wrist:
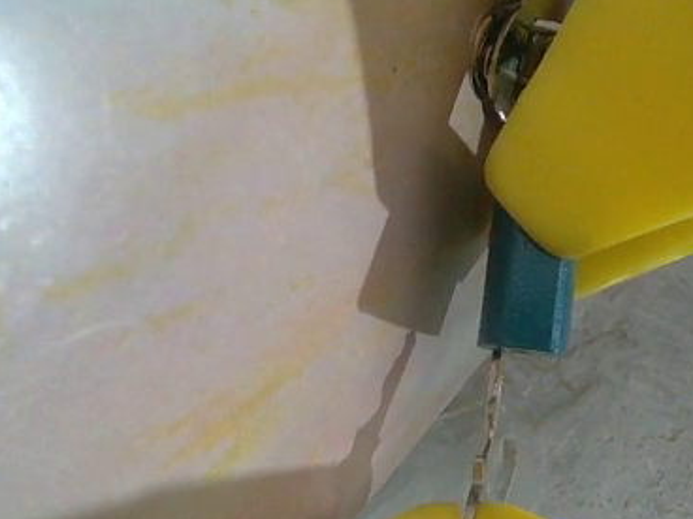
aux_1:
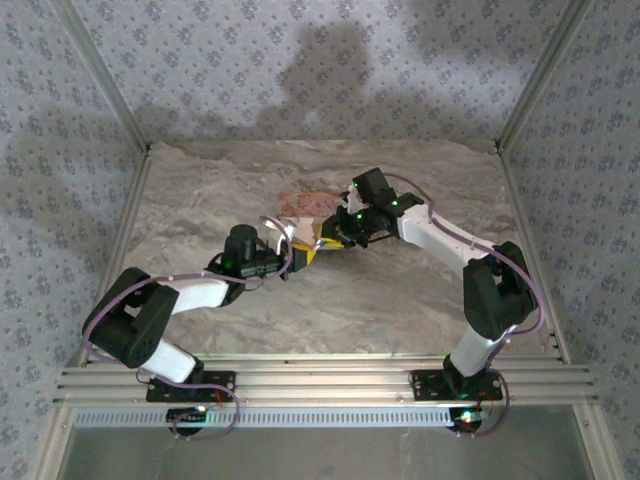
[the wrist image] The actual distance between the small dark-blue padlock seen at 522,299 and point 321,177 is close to 28 mm.
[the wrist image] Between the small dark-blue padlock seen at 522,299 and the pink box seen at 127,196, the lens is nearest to the pink box.
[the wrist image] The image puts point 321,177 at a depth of 70 mm.
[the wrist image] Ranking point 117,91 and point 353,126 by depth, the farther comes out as point 353,126.
